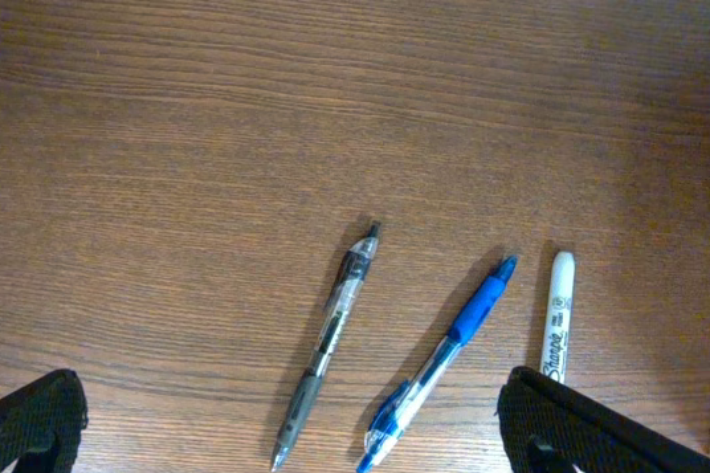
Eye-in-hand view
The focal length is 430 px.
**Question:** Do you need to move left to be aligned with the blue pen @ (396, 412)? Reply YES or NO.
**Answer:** NO

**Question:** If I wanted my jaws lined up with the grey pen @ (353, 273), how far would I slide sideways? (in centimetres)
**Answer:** right by 3.0 centimetres

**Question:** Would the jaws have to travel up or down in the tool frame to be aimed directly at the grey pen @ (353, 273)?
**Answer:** down

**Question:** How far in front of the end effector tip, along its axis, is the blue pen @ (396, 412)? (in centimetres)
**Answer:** around 9.5 centimetres

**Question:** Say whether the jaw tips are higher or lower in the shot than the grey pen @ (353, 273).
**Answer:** lower

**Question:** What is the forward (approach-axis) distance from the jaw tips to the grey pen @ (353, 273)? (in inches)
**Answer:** around 5.1 inches

